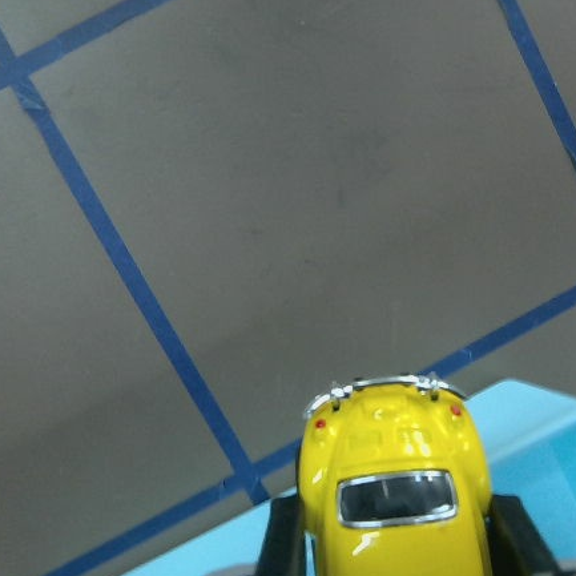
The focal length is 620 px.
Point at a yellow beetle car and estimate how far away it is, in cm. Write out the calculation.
Location: (393, 472)
Edge pixels: (304, 505), (489, 499)
Span in pixels = √((489 − 304)² + (505 − 499)²) = 185 px
Physical span ≈ 4.4 cm
Depth = focal length × physical span / span in pixels = 620 × 4.4 / 185 = 14.7 cm
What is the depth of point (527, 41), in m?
0.324
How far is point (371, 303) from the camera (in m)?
0.330
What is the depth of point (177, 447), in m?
0.329
